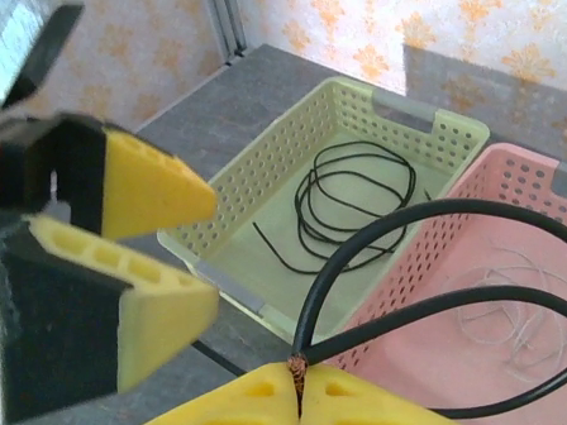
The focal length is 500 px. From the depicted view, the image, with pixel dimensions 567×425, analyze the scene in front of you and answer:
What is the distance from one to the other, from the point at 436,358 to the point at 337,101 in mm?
328

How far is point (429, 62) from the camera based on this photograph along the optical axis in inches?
24.22

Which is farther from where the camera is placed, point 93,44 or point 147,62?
point 147,62

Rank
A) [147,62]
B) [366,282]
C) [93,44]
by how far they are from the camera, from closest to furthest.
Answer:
1. [366,282]
2. [93,44]
3. [147,62]

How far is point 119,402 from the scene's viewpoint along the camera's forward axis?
1.524 ft

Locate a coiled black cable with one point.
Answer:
(356, 203)

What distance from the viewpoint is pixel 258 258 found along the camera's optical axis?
1.766 ft

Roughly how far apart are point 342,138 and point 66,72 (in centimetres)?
39.7

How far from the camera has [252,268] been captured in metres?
0.531

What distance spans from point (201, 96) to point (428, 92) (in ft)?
1.106

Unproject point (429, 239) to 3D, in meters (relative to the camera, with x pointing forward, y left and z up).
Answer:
(0.450, -0.135, -0.025)

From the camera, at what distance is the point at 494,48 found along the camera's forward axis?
54.0cm

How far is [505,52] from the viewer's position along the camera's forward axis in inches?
20.98

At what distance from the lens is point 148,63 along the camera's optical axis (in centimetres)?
78.4

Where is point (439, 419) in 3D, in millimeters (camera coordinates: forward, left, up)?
(70, -22, -29)

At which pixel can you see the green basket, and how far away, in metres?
[272,177], 0.581 metres

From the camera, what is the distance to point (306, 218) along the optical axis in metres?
0.563

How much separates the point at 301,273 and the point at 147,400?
189 millimetres

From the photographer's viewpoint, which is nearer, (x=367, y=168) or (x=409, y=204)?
(x=409, y=204)
